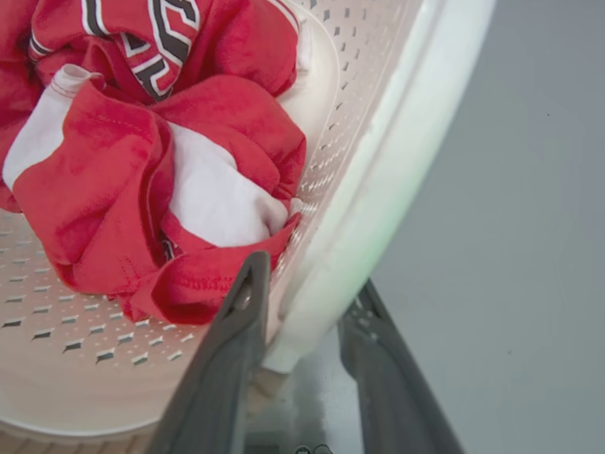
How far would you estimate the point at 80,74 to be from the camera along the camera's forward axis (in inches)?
7.12

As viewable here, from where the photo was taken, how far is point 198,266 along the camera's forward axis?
6.39 inches

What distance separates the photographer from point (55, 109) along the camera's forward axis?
0.608 feet

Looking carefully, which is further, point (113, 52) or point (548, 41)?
point (548, 41)

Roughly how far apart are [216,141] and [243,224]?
0.043 m

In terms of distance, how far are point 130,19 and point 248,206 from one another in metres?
0.106

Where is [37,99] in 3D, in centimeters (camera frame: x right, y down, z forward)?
(-14.5, -7.0, 20.4)

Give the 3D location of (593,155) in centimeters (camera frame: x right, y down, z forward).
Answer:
(33.5, -8.2, 43.8)

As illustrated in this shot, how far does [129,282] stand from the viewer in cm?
17.5

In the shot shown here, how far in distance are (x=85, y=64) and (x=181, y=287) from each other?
120 mm

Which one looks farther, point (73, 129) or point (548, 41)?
point (548, 41)

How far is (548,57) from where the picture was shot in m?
0.437

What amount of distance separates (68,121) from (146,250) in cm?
7.2

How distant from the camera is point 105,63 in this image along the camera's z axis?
7.30 inches

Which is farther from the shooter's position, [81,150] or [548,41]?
[548,41]

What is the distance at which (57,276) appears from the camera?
189 mm

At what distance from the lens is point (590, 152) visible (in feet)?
1.438

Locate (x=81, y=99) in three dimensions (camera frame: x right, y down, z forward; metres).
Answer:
(-0.101, -0.058, 0.171)

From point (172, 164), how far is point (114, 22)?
0.242 feet

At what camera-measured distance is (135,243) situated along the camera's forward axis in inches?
6.57

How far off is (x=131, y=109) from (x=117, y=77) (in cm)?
3.3
